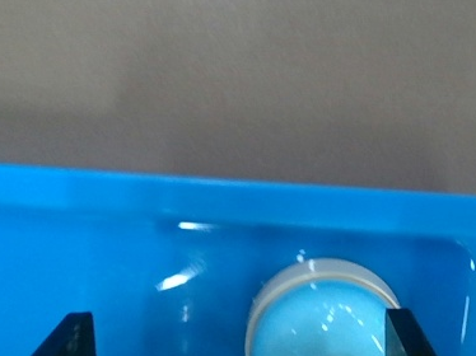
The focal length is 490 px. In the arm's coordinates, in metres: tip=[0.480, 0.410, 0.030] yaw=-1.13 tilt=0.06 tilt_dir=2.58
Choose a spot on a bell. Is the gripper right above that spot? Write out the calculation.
Bell: at (322, 354)
Going straight down, the gripper lands at: (249, 273)
Offset right in the picture: about 0.028 m
Offset up in the picture: about -0.012 m
Picture right, in the arm's axes = (cos(yaw), sin(yaw)) = (cos(-1.13), sin(-1.13)) = (0.427, -0.904)
Picture up, in the arm's axes = (-sin(yaw), cos(yaw)) = (0.904, 0.427)
Move = offset right * picture right + offset up * picture up = 0.028 * (0.427, -0.904) + (-0.012) * (0.904, 0.427) = (0.001, -0.030) m
Goal = tip + move = (0.480, 0.410) + (0.001, -0.030) = (0.481, 0.380) m
Length of the move = sqrt(0.001^2 + (-0.030)^2) = 0.030 m
Lined up (within 0.02 m)? 0.030 >= 0.02, so no
